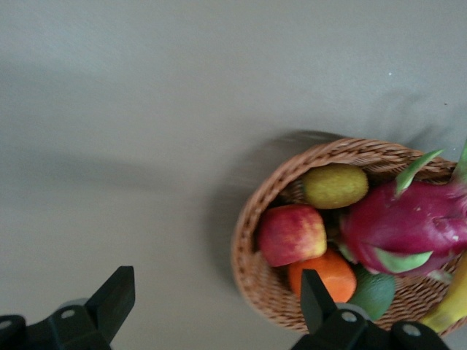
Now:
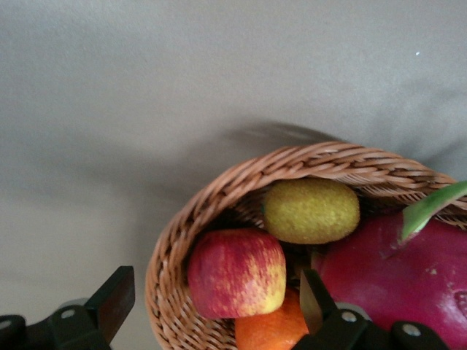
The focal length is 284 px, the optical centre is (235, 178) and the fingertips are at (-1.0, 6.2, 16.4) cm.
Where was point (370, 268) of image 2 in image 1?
[380, 215]
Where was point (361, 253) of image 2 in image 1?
[373, 207]
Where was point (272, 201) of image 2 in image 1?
[310, 182]
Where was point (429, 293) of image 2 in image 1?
[417, 222]
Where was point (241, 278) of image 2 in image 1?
[299, 232]
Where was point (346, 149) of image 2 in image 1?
[354, 142]
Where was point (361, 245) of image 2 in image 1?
[372, 202]
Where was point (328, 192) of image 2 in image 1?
[346, 171]
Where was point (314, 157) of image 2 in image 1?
[335, 149]
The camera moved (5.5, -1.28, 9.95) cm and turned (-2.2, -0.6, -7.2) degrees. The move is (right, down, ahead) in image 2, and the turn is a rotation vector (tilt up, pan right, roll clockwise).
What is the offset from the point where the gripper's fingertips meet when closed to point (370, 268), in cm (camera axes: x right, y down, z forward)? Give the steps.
Match in image 1: (380, 215)
Lens distortion: small
Corrected for the turn = (380, 215) rotated by (2.2, 0.6, 7.2) degrees = (378, 222)
Shift in y = 222 − 268 = -46 px
Pixels from centre = 222 − 178 = 44 px
Depth = (focal length × move down − pixels from centre × move ahead) ÷ shift = (284 × (-1.28) − 44 × 9.95) ÷ (-46) = (-363.52 − 437.8) ÷ (-46) = -801.32 ÷ (-46) = 17.4 cm
Right of the camera = (x − centre x) × depth ÷ focal length = (370 − 235) × 17.4 ÷ 284 = 8.3 cm
Down from the camera = (y − centre y) × depth ÷ focal length = (268 − 178) × 17.4 ÷ 284 = 5.5 cm
Offset = (right, down, depth) − fingertips = (8.3, 5.5, 17.4) − (-1.0, 6.2, 16.4) = (9.3, -0.7, 1.0) cm
Would closing now pinch that exact spot? no
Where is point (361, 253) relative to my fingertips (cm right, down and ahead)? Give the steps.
Match in image 1: (373, 207)
Lens distortion: small
Corrected for the turn = (373, 207) rotated by (2.2, 0.6, 7.2) degrees = (372, 213)
Shift in y = 213 − 253 = -40 px
Pixels from centre = 213 − 178 = 35 px
Depth = (focal length × move down − pixels from centre × move ahead) ÷ shift = (284 × (-1.28) − 35 × 9.95) ÷ (-40) = (-363.52 − 348.25) ÷ (-40) = -711.77 ÷ (-40) = 17.8 cm
Right of the camera = (x − centre x) × depth ÷ focal length = (361 − 235) × 17.8 ÷ 284 = 7.9 cm
Down from the camera = (y − centre y) × depth ÷ focal length = (253 − 178) × 17.8 ÷ 284 = 4.7 cm
Offset = (right, down, depth) − fingertips = (7.9, 4.7, 17.8) − (-1.0, 6.2, 16.4) = (8.9, -1.5, 1.4) cm
Would closing now pinch that exact spot? no
